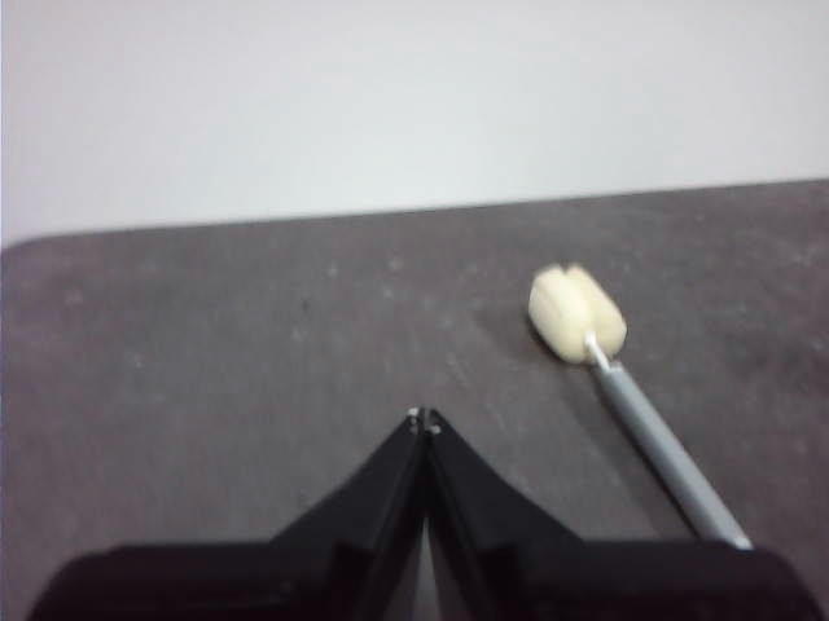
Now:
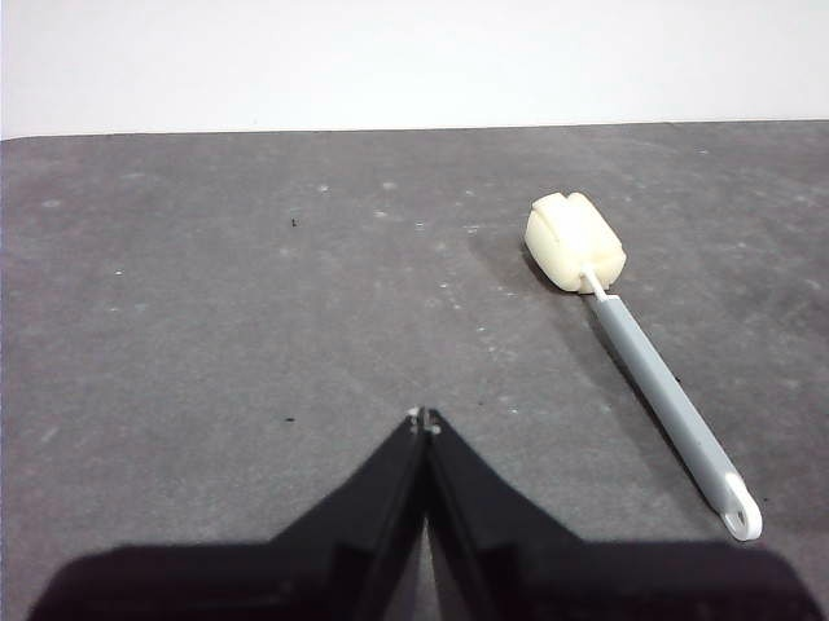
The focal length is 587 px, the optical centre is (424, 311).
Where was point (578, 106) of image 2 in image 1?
[573, 181]
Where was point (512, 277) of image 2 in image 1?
[518, 351]
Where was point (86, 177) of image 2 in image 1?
[107, 272]
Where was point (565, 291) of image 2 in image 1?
[570, 363]
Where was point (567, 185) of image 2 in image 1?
[567, 257]
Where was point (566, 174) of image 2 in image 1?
[566, 245]
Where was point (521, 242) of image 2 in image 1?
[525, 315]
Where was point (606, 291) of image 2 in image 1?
[611, 362]
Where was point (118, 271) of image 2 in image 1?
[138, 362]
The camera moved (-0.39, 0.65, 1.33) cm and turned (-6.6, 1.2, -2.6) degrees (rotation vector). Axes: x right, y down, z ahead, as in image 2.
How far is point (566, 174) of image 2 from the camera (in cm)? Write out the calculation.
In image 1: (566, 245)
Lens distortion: small
With the camera's turn undone = (566, 245) rotated by (6.6, -1.2, 2.6) degrees = (560, 182)
Shift in y = 182 - 174 = 8 px, too small to triangulate
Depth by eye ≈ 63.4 cm
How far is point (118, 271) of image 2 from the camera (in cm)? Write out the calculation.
In image 1: (138, 362)
Lens distortion: small
With the camera's turn undone = (138, 362) rotated by (6.6, -1.2, 2.6) degrees = (123, 281)
Shift in y = 281 - 271 = 10 px
Pixels from centre = 281 - 311 = -30 px
Depth = (focal length × move down - pixels from centre × move ahead) / shift = (587 × 0.65 - (-30) × 1.33) / 10 = (381.55 - (-39.9)) / 10 = 421.45 / 10 = 42.1 cm
